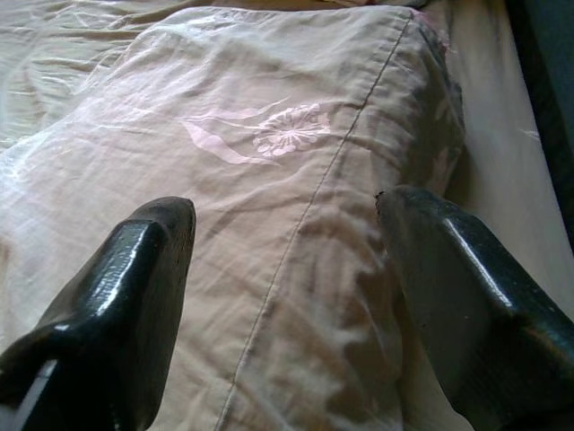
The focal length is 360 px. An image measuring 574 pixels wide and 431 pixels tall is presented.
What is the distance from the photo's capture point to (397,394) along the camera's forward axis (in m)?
0.259

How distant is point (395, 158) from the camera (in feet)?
0.896

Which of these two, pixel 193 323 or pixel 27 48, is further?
pixel 27 48

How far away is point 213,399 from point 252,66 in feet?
0.932

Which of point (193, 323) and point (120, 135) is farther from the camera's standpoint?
point (120, 135)

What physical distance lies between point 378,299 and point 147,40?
37.9 cm

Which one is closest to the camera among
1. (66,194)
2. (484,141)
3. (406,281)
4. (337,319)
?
(406,281)

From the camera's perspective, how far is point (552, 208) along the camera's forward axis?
1.220 feet

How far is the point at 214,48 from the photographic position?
0.375m

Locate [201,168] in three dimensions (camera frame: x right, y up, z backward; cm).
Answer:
(-6.5, 3.4, -28.1)

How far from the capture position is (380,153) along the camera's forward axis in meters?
0.266

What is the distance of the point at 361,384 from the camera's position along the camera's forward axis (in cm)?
20.8

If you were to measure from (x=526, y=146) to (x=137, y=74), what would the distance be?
44.2 cm

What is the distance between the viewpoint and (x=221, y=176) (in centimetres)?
27.1

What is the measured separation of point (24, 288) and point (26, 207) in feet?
0.245

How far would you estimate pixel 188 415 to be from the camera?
180 millimetres

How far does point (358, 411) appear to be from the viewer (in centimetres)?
20.4

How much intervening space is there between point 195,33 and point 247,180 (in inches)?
9.26

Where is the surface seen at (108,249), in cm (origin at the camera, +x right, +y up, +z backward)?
(-3.2, -0.7, -6.6)

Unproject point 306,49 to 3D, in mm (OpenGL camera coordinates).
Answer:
(20, 153, -341)

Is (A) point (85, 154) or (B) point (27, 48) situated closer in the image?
(A) point (85, 154)

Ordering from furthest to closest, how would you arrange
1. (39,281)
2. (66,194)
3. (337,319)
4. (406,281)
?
(66,194)
(39,281)
(337,319)
(406,281)

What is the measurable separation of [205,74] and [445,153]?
24.4cm
